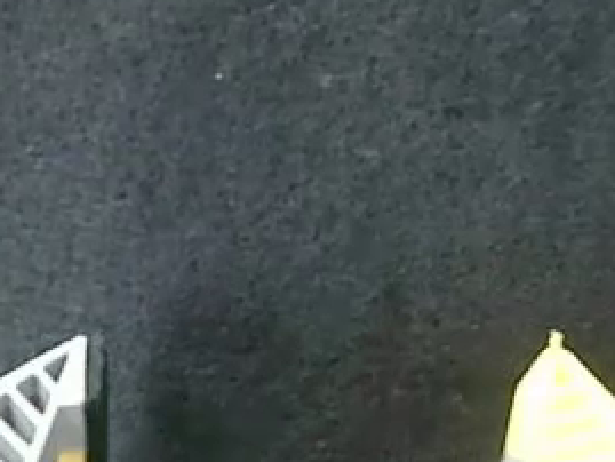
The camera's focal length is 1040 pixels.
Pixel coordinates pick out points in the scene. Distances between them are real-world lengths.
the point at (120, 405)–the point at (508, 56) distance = 7cm.
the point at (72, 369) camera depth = 11cm.
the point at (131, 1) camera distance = 13cm.
